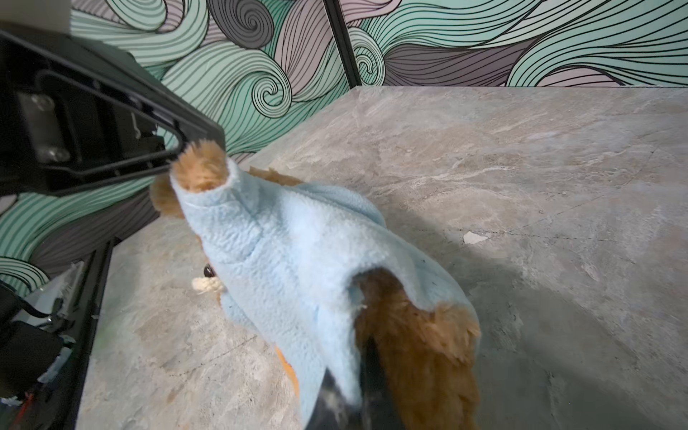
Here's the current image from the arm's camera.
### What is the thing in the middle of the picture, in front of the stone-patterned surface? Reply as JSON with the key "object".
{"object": "plush toy in a light blue garment"}

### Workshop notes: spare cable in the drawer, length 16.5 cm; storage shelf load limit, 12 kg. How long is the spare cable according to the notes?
The spare cable is 16.5 cm long.

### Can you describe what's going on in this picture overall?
A brown plush toy wearing a light blue fuzzy garment is close to the camera, above a greyish stone-patterned surface. Behind it is a wall covered in swirling wave patterns in mint green, pale pink and dark grey. Black mechanical equipment is visible along the left side.

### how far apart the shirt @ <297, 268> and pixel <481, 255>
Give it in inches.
The actual distance between the shirt @ <297, 268> and pixel <481, 255> is close to 7.7 inches.

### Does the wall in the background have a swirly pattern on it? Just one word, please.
Yes

